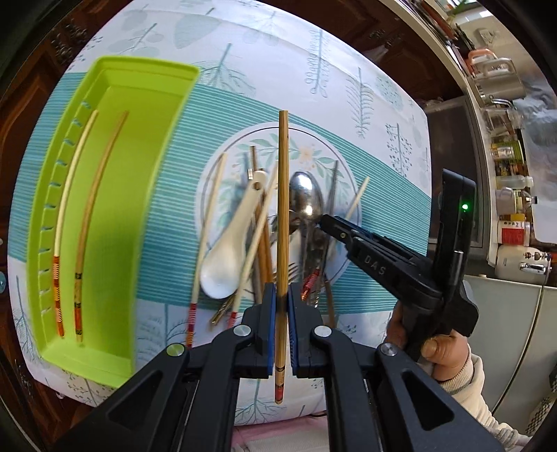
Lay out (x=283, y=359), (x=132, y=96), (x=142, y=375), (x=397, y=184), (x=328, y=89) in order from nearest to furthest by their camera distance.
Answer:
(x=142, y=375), (x=283, y=359), (x=132, y=96), (x=328, y=89), (x=397, y=184)

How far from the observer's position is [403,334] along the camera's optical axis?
5.91 inches

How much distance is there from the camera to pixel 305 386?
9.92 inches

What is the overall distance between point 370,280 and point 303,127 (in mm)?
227

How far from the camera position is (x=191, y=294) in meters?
0.188

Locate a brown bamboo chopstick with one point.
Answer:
[282,208]

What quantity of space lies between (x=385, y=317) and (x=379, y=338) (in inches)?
1.54

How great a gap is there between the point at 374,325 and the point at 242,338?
0.300 metres

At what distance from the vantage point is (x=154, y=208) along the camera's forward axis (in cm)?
17.2

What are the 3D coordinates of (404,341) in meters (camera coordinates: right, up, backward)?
(0.112, -0.093, -0.148)

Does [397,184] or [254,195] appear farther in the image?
[397,184]

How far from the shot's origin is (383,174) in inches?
11.43

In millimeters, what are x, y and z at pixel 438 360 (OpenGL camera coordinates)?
(125, -97, -109)

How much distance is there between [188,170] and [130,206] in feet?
0.212

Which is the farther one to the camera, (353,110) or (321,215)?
(353,110)

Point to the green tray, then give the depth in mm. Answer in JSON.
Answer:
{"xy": [114, 361], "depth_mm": 142}

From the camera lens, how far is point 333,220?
8.43 inches

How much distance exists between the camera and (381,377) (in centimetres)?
5.7

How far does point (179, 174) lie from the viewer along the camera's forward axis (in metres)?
0.180

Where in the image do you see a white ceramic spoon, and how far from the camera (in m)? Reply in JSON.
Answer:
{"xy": [226, 253], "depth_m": 0.198}
